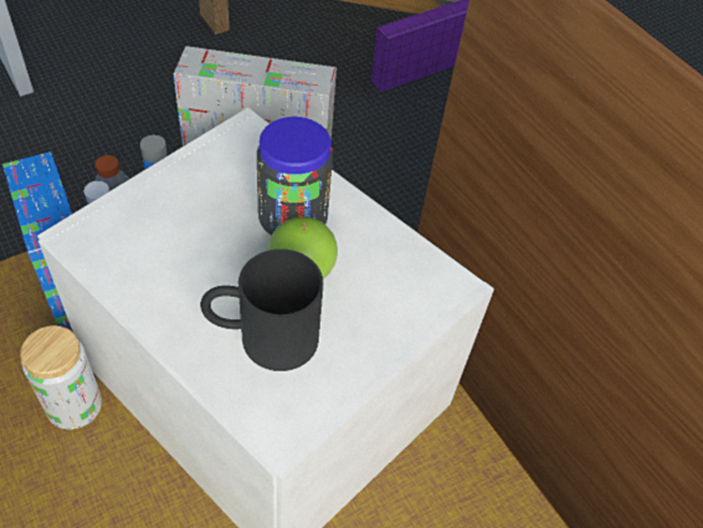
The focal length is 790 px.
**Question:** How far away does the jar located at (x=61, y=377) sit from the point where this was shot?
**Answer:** 860 millimeters

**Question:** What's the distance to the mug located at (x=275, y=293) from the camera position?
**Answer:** 763 millimeters

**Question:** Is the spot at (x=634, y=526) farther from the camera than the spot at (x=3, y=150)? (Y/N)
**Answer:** N

